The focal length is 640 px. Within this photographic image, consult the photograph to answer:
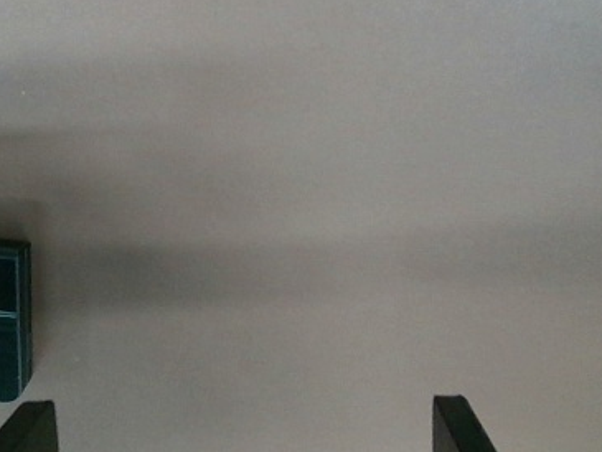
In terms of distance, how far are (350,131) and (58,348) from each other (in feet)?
0.607

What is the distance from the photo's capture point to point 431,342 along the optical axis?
0.326 m

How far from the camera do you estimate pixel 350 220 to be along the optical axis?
303mm

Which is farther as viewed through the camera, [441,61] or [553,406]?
[553,406]

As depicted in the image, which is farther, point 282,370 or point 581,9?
point 282,370

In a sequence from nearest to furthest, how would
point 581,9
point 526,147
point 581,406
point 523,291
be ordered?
1. point 581,9
2. point 526,147
3. point 523,291
4. point 581,406

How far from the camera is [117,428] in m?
0.345

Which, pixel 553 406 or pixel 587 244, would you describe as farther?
pixel 553 406

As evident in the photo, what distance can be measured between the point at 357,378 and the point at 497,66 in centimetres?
16.8

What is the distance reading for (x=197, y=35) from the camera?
272 millimetres

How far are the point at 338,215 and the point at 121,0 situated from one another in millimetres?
137

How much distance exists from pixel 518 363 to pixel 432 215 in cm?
9.3

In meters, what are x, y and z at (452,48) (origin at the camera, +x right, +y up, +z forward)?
(0.066, 0.077, 0.274)

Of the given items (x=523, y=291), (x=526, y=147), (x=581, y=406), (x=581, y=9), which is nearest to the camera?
(x=581, y=9)

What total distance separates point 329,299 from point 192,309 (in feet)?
0.223

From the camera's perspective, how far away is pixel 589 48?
274 millimetres

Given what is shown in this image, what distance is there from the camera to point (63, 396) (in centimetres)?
33.8

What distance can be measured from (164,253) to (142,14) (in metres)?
0.112

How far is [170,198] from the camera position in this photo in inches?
11.78

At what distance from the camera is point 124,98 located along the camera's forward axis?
28.2 centimetres

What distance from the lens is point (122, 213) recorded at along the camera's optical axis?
30.2 centimetres

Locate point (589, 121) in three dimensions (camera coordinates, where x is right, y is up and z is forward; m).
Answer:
(0.130, 0.047, 0.286)

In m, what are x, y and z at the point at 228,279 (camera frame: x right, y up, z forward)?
(-0.035, -0.026, 0.314)
